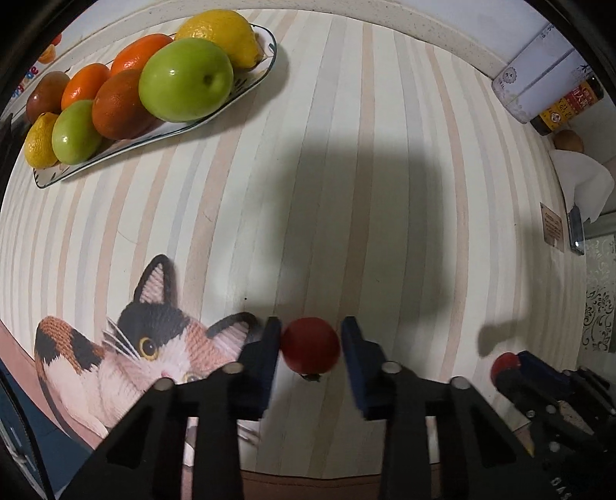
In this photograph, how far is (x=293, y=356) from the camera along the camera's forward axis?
112mm

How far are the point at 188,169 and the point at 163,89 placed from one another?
65 mm

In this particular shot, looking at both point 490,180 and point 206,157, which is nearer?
point 206,157

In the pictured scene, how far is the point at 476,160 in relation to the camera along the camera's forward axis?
163 mm

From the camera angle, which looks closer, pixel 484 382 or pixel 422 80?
pixel 484 382

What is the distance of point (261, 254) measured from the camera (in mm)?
137

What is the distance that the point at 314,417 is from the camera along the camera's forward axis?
131 millimetres

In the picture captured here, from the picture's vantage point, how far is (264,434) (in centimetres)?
12.6

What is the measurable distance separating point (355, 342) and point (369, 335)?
0.153ft

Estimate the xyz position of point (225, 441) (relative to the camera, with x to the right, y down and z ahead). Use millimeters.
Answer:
(-22, 47, 46)

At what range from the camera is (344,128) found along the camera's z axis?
0.495 ft

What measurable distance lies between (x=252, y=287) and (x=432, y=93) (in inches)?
9.48

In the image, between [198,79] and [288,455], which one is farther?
[288,455]

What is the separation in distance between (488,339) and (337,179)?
17.7 centimetres

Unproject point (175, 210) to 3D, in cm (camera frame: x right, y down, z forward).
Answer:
(-8.8, -3.3, 13.4)

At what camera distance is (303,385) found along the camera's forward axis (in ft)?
0.434

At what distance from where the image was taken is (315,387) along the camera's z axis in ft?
0.436
